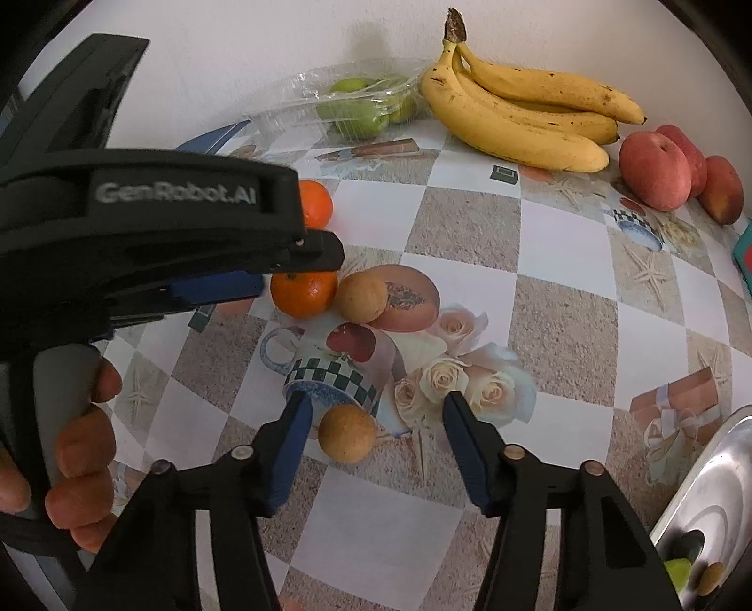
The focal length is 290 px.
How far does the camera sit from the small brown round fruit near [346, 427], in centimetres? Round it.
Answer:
11 cm
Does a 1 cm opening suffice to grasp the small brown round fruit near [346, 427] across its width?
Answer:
no
